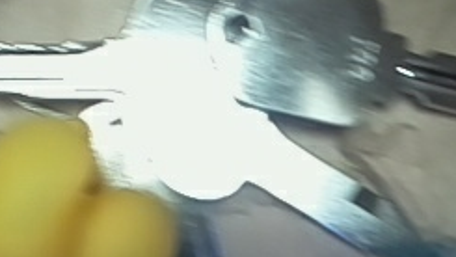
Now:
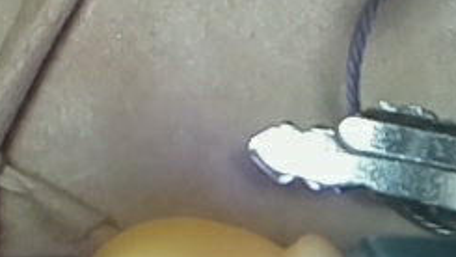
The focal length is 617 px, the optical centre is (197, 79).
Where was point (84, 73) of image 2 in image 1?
out of view
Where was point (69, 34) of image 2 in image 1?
out of view
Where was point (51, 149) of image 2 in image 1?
out of view
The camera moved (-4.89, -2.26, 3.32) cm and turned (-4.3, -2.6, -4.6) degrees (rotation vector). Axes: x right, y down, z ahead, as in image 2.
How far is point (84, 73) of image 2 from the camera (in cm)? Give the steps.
Same point in image 1: out of view, so can't triangulate
Depth by eye ≈ 7.5 cm
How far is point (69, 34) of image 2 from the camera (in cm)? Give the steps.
Same point in image 1: out of view, so can't triangulate
Depth by eye ≈ 7.5 cm
